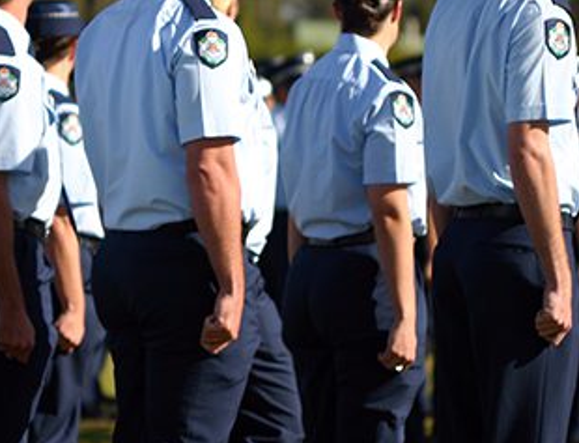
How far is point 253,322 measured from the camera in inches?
520

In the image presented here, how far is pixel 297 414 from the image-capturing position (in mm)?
15894

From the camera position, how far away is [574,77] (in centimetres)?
1271

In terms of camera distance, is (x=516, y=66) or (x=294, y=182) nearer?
(x=516, y=66)

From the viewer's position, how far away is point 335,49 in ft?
51.2

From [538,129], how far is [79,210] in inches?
254

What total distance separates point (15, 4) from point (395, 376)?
1.74 metres

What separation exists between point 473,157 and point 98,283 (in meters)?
1.15

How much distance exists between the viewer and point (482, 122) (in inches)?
505

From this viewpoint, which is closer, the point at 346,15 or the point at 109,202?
the point at 109,202

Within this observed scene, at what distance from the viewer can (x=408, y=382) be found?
593 inches

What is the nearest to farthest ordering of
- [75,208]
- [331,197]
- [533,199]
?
[533,199] → [331,197] → [75,208]

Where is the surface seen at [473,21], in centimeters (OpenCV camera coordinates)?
(52, -56, 1288)

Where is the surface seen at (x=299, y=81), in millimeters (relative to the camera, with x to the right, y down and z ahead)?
(36, -485, 15865)

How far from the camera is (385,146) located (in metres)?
14.8

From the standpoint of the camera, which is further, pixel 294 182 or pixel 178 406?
pixel 294 182

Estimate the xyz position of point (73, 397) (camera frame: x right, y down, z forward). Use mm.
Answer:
(-827, 673, 17547)

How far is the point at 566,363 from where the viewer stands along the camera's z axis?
41.8 ft

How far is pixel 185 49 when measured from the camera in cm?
1263

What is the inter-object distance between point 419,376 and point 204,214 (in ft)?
9.27

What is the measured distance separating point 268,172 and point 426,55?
2.71 metres

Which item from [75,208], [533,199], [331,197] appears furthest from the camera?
[75,208]

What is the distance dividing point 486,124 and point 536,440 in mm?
899
